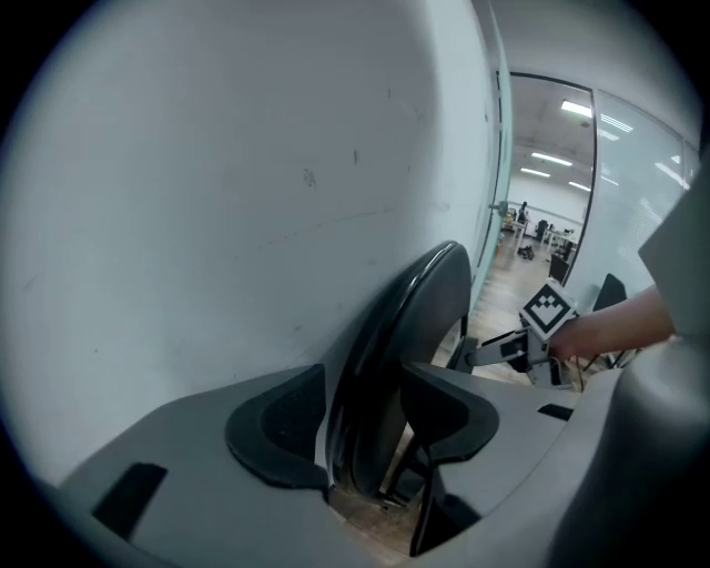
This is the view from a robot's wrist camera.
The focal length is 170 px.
(1) Quick check: how far is the spot at (x=356, y=245) from the spot at (x=495, y=298) in metres?
Solution: 2.369 m
(2) The spot at (x=495, y=298): less than 4 m from camera? Reply YES or NO.
Solution: YES
(3) Is the spot at (x=356, y=245) in excess of 0.14 m from the lens? Reply YES or NO.
Solution: NO
(4) For this image, determine the depth of the spot at (x=306, y=290). Answer in metres.
Solution: 0.075 m
